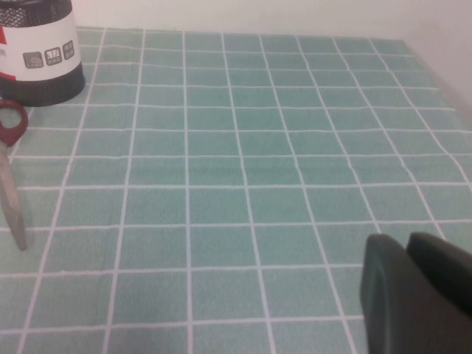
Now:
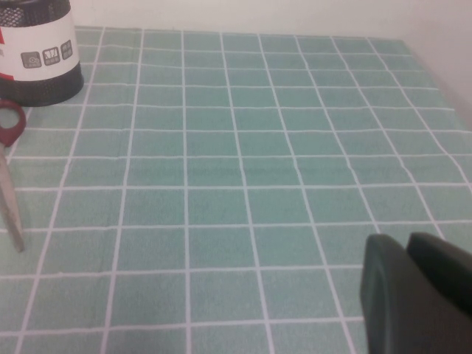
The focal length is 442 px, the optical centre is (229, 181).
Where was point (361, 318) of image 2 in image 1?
[361, 317]
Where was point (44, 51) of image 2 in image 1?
[46, 52]
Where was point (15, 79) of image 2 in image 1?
[17, 79]
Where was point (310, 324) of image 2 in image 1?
[310, 322]
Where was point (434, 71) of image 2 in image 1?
[434, 72]
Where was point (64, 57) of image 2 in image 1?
[66, 58]
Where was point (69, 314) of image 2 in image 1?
[71, 312]
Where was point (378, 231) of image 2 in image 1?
[379, 230]
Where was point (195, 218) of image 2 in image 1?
[196, 217]
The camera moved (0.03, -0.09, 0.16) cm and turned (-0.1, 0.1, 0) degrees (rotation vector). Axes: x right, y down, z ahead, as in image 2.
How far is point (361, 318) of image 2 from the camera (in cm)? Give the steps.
Match in image 1: (361, 317)
Lens distortion: small
Corrected for the turn = (361, 317) rotated by (0.1, -0.1, 0) degrees = (360, 316)
Shift in y = 316 - 318 = -2 px, too small to triangulate
Depth by eye: about 28.8 cm
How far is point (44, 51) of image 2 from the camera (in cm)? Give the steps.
Match in image 1: (46, 52)
Lens distortion: small
Corrected for the turn = (46, 52) rotated by (0.1, -0.1, 0) degrees = (45, 51)
Shift in x = 45 - 44 = 1 px, too small to triangulate
Depth by eye: about 38.9 cm
